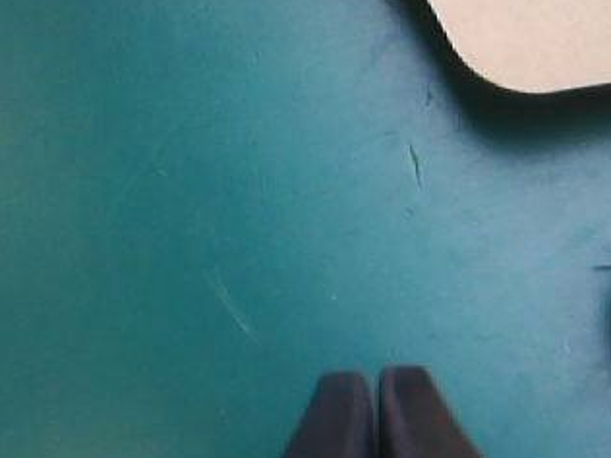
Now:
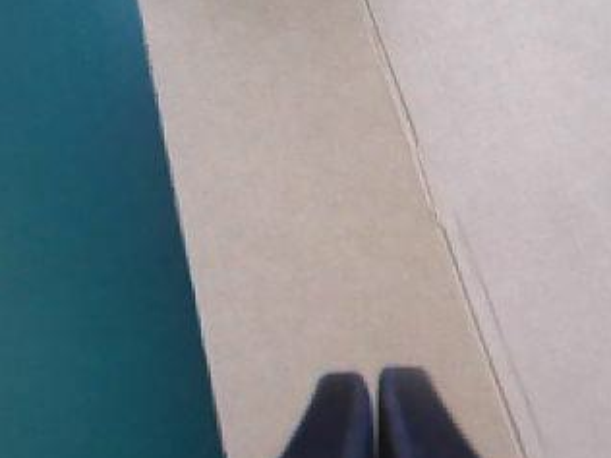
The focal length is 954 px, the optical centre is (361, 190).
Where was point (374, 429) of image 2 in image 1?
on the gripper
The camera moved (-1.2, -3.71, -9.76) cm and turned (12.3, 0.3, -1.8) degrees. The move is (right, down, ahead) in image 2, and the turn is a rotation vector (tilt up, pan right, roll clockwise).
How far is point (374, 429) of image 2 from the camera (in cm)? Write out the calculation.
Same point in image 1: it moves with the camera, so can't triangulate
Estimated depth ≈ 10.1 cm
